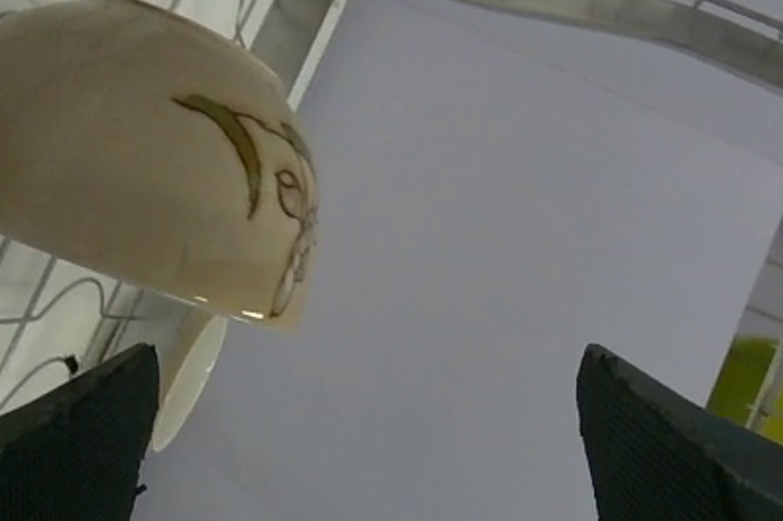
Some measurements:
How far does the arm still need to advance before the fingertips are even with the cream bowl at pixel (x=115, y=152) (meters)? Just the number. 0.045
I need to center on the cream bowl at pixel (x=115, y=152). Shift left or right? left
